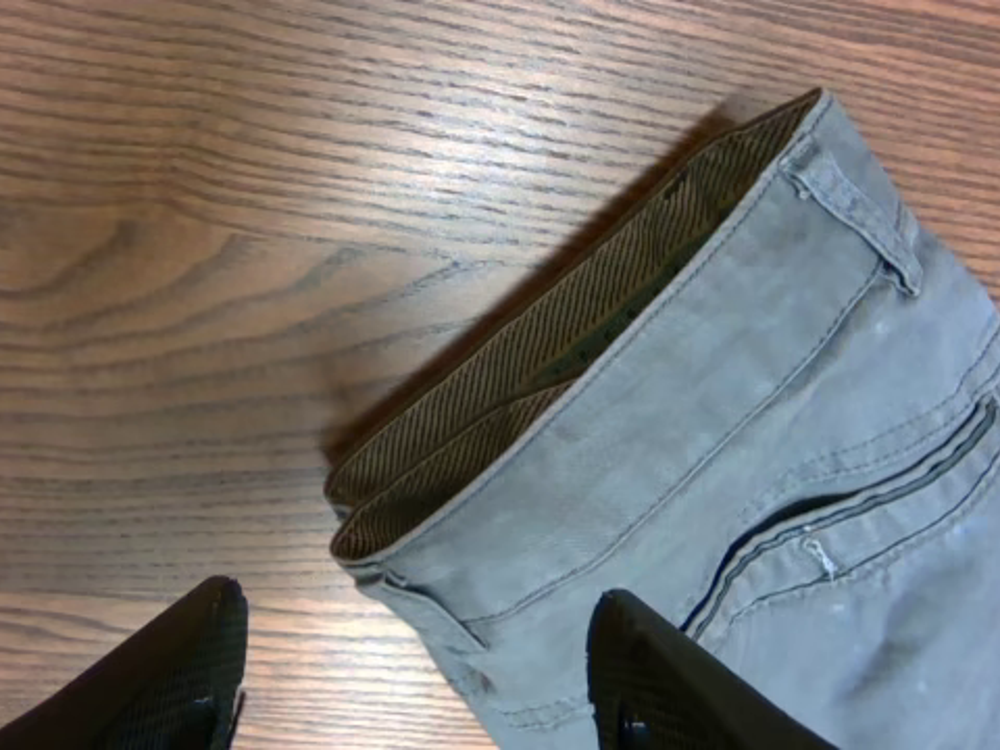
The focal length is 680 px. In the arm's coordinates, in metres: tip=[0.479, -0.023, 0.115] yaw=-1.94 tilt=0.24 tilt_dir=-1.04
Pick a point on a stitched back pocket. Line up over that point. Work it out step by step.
Stitched back pocket: pixel (834, 534)
Where the gripper would land: (362, 382)
Error right in the image ≈ 0.162 m
Error up in the image ≈ -0.056 m
Image right, in the arm's axes = (cos(yaw), sin(yaw)) = (cos(-1.94), sin(-1.94)) = (-0.361, -0.933)
Image up, in the arm's axes = (-sin(yaw), cos(yaw)) = (0.933, -0.361)
Move = error right × image right + error up × image up = 0.162 × (-0.361, -0.933) + (-0.056) × (0.933, -0.361) = (-0.111, -0.131) m
Target = tip + move = (0.479, -0.023) + (-0.111, -0.131) = (0.368, -0.154) m
Distance to move = √((-0.111)² + (-0.131)²) = 0.172 m
Already lined up (within 0.02 m)? 0.172 ≥ 0.02, so no
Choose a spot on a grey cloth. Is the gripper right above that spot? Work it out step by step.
Grey cloth: pixel (757, 436)
Where the gripper would land: (362, 382)
Error right in the image ≈ 0.119 m
Error up in the image ≈ -0.014 m
Image right, in the arm's axes = (cos(yaw), sin(yaw)) = (cos(-1.94), sin(-1.94)) = (-0.361, -0.933)
Image up, in the arm's axes = (-sin(yaw), cos(yaw)) = (0.933, -0.361)
Move = error right × image right + error up × image up = 0.119 × (-0.361, -0.933) + (-0.014) × (0.933, -0.361) = (-0.056, -0.106) m
Target = tip + move = (0.479, -0.023) + (-0.056, -0.106) = (0.423, -0.129) m
Distance to move = √((-0.056)² + (-0.106)²) = 0.120 m
Lined up (within 0.02 m)? 0.120 ≥ 0.02, so no
